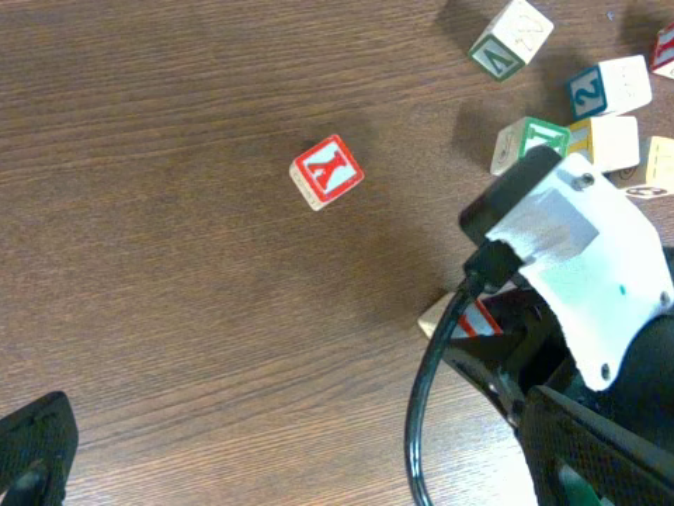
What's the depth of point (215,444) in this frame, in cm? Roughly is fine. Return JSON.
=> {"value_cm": 27}
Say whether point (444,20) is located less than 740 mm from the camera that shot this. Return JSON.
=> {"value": true}
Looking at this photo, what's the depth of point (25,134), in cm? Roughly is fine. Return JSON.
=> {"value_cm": 25}
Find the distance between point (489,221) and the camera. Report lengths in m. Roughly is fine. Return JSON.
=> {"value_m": 0.17}
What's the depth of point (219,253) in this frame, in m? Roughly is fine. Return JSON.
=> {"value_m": 0.27}
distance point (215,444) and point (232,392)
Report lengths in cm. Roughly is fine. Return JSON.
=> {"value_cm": 3}
